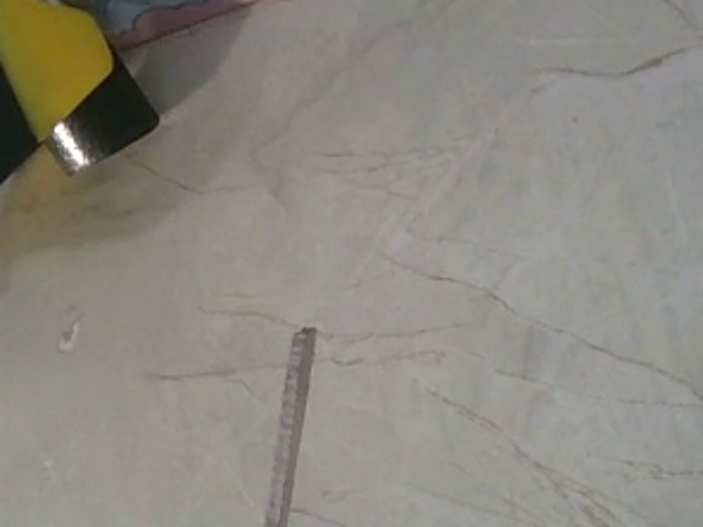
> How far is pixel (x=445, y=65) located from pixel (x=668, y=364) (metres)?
about 0.085 metres
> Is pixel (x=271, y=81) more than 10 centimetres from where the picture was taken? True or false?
true
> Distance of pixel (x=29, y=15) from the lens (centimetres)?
about 20.0 centimetres
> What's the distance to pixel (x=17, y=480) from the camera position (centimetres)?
about 24.5 centimetres
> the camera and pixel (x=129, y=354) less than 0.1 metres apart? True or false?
false
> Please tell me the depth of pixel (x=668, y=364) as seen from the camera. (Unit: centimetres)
about 18.1 centimetres
